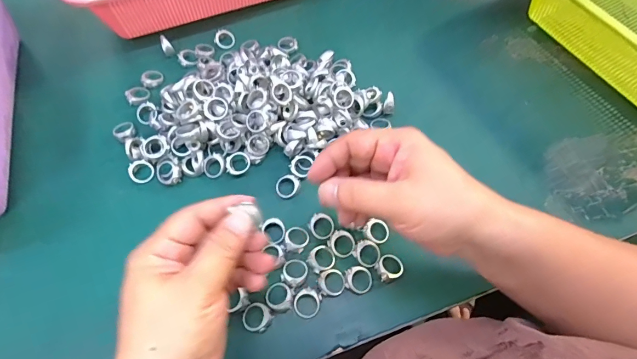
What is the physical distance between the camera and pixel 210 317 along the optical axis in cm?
19.9

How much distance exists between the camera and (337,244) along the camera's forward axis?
32.2 centimetres

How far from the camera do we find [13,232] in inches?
12.98

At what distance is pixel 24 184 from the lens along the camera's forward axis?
0.349 m

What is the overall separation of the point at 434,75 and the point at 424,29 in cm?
6.8

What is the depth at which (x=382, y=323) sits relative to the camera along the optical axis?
303 millimetres

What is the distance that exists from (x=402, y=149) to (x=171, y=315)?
0.528 ft

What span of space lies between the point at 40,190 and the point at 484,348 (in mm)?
394

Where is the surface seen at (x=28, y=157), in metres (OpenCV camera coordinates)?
(-0.287, -0.022, 0.361)

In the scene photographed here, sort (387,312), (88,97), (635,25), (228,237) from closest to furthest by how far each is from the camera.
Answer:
(228,237) → (387,312) → (88,97) → (635,25)

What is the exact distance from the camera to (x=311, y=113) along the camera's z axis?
1.179ft

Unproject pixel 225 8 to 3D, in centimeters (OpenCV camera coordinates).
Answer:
(-11.5, -21.1, 44.8)

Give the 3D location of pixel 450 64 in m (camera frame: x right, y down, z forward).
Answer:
(0.150, -0.131, 0.417)

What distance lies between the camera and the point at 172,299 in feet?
0.637

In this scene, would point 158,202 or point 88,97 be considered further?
point 88,97

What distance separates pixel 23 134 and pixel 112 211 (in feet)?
0.445

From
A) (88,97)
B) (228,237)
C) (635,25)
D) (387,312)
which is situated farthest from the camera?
(635,25)

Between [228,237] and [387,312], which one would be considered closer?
[228,237]

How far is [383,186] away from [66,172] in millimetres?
316

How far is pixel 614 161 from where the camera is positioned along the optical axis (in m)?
0.367

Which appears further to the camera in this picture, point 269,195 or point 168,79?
point 168,79

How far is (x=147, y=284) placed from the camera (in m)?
0.202

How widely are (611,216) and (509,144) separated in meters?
0.108
